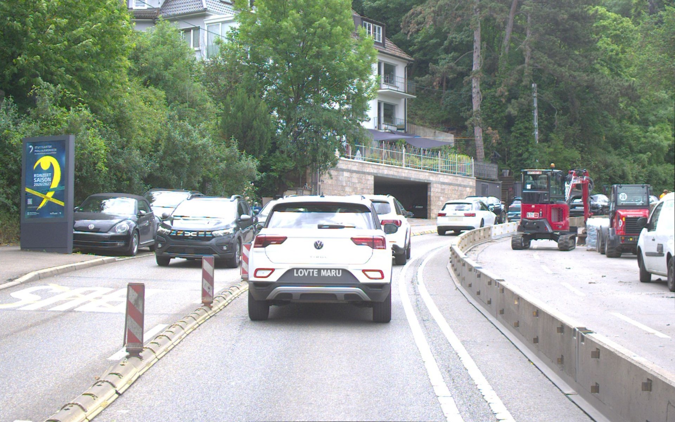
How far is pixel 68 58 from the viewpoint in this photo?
32079 millimetres

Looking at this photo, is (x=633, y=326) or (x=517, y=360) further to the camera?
(x=633, y=326)

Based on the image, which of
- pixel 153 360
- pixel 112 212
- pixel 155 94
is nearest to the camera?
pixel 153 360

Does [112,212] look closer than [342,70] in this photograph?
Yes

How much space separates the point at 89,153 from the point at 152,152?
10618 millimetres

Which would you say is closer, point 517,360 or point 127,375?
point 127,375

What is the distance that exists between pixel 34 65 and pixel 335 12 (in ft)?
88.2

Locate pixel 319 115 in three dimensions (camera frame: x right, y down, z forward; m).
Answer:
(-0.72, -4.27, 56.70)

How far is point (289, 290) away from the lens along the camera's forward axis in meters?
13.7

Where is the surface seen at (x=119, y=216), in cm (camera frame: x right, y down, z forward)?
(-517, 23, 2889)

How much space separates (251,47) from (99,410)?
53.5 metres

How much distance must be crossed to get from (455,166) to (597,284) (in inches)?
1984

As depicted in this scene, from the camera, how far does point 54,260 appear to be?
2384 cm

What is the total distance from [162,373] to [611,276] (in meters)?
16.6

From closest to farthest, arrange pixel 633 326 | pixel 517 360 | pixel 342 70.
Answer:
pixel 517 360 → pixel 633 326 → pixel 342 70

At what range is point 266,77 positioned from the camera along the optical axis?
58.7 metres

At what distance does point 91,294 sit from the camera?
59.4 ft

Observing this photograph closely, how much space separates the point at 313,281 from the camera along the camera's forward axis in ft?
45.2

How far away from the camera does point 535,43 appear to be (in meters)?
78.2

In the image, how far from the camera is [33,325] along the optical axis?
13724mm

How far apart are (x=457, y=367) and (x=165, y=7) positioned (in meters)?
67.6

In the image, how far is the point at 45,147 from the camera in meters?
27.4

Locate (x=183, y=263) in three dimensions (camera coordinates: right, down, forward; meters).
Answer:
(-3.35, 1.24, 26.62)
